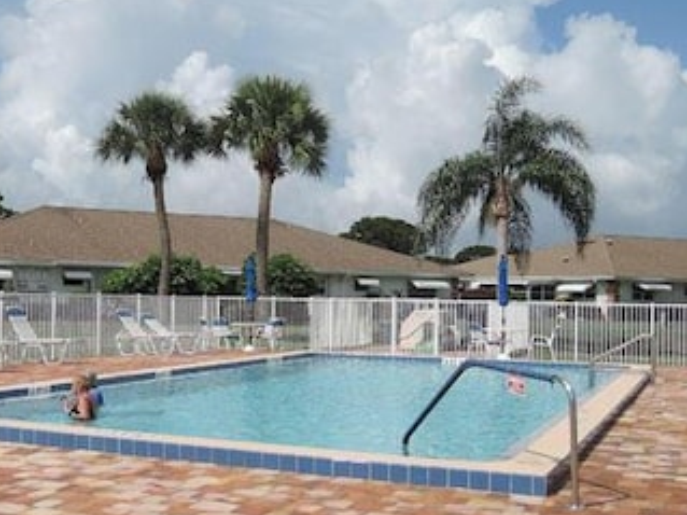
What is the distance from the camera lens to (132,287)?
32.0 meters

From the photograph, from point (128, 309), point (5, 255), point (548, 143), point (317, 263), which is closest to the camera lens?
point (128, 309)

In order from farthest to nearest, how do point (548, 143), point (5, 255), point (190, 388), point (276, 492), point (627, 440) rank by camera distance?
point (5, 255) → point (548, 143) → point (190, 388) → point (627, 440) → point (276, 492)

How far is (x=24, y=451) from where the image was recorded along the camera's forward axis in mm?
8232

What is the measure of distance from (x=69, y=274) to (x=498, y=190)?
58.4ft

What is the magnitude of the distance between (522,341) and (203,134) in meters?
14.4

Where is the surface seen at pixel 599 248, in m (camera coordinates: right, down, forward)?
(11.65, -0.38, 44.76)

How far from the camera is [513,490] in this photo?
23.0 ft

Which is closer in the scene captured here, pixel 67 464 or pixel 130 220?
pixel 67 464

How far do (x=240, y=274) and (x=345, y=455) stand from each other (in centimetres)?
3269

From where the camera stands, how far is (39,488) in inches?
265

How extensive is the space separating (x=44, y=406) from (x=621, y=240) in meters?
38.2

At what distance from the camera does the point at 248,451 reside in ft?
25.8

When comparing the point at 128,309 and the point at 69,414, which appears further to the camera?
the point at 128,309

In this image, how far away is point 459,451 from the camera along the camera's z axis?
1103cm

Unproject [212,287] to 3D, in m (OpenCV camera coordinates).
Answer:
(-4.88, 1.12, 34.51)

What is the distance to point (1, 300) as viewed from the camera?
1835 cm

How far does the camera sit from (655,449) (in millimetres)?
9296

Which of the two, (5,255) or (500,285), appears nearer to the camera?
(500,285)

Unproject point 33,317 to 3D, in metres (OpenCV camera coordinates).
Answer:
(-6.54, 1.28, 19.27)

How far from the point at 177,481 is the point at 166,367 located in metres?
10.4

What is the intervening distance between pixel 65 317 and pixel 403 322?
817 cm

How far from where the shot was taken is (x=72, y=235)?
129 ft
